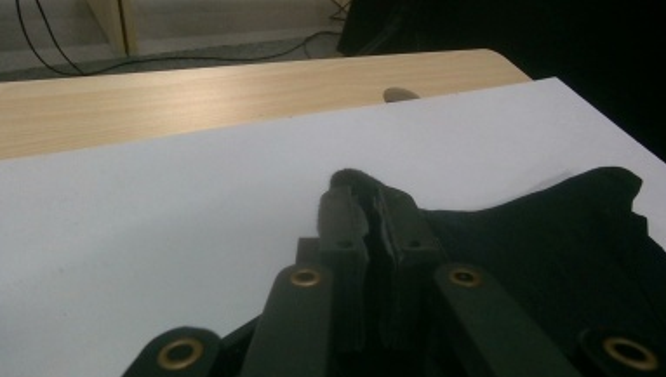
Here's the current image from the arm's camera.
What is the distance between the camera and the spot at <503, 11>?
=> Looks like 118 centimetres.
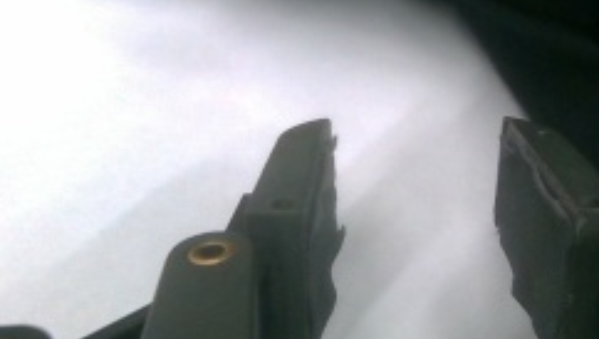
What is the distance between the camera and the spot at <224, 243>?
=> Looks like 7 centimetres.
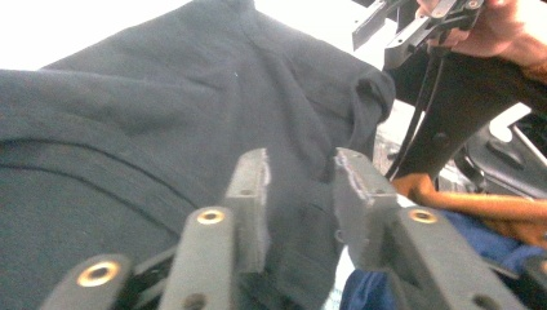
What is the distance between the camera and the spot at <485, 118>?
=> Looks like 38 centimetres.
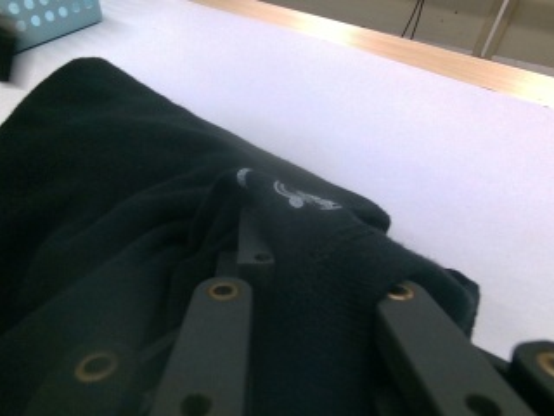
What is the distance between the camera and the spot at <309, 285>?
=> Looks like 8 centimetres.
